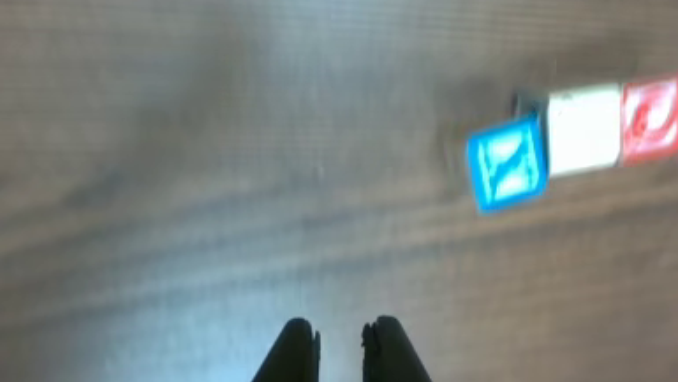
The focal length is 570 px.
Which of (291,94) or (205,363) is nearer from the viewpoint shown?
(291,94)

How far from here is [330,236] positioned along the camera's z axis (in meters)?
0.256

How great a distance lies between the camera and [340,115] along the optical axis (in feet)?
0.797

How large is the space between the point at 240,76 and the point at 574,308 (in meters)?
0.198

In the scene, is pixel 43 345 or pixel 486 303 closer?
pixel 43 345

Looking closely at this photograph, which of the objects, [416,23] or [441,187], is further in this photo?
[441,187]

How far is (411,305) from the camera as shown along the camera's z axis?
0.272 meters

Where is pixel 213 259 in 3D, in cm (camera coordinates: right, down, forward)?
(-5.4, 2.9, 25.0)

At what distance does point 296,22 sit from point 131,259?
0.398ft

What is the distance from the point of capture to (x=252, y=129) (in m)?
0.238

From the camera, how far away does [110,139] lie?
22.9 cm

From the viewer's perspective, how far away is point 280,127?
0.240 m

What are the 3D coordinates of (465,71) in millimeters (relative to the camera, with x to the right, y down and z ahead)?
(55, -53, 247)

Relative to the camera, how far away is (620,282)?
29.0 cm

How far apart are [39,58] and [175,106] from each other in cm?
5.4

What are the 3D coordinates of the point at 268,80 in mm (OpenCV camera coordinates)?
(-29, -46, 233)

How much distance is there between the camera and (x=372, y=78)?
24.1 cm

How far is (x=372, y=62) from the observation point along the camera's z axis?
0.239m

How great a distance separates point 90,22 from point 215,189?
0.271 ft

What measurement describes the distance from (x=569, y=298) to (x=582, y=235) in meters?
0.033

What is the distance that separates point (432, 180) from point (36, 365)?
7.45 inches
